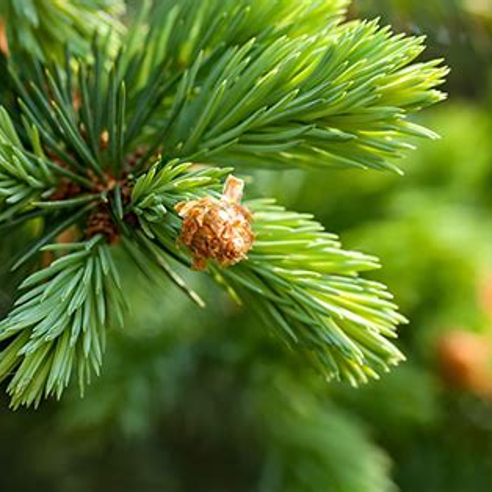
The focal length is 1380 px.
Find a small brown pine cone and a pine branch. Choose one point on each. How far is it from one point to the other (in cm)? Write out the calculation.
Small brown pine cone: at (217, 227), depth: about 23.8 cm
Pine branch: at (290, 278), depth: about 25.6 cm
Offset in the image plane: about 1.7 cm
Depth offset = 25.6 - 23.8 = 1.8 cm
Straight-line distance = sqrt(offset in the image plane^2 + depth offset^2) = sqrt(1.7^2 + 1.8^2) = 2.5 cm
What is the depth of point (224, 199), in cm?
24.2
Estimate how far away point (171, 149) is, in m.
0.261
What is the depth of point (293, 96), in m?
0.245
